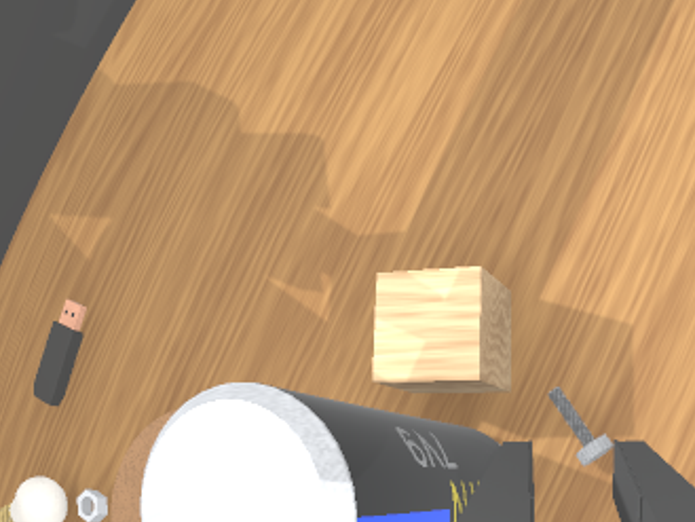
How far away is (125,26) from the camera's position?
41.3 centimetres

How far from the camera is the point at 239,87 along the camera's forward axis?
14.17 inches

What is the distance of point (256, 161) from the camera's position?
34.3 centimetres

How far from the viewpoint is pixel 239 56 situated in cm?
36.6

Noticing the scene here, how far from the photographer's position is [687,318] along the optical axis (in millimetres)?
244

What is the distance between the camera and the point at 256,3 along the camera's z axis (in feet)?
1.218

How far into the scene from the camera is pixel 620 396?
24.8 centimetres
